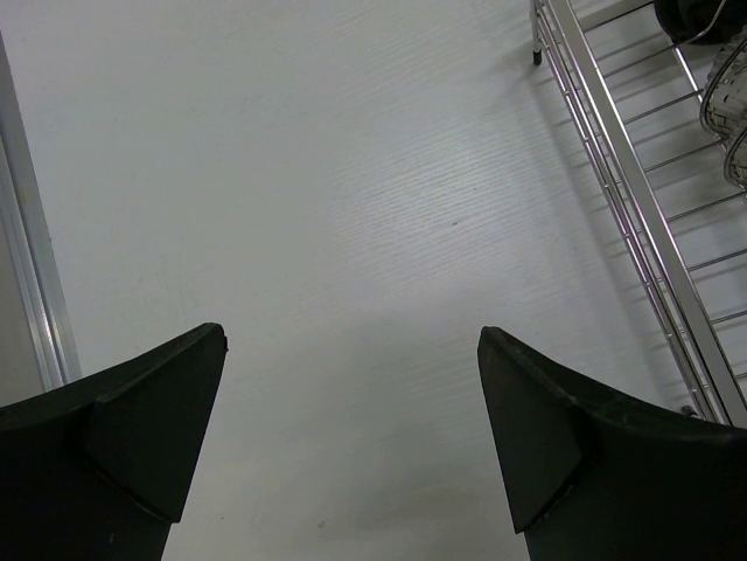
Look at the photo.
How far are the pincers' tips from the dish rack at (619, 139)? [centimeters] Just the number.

13.4

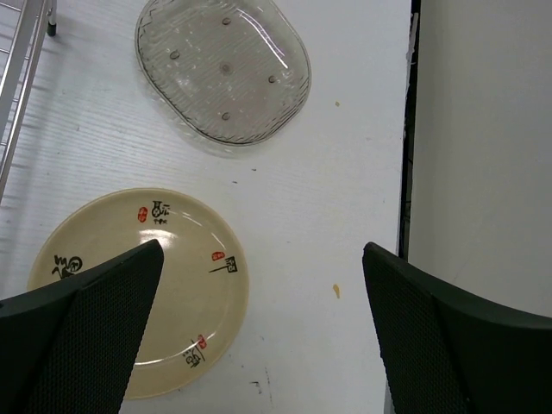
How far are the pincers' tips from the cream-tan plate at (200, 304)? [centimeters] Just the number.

14.9

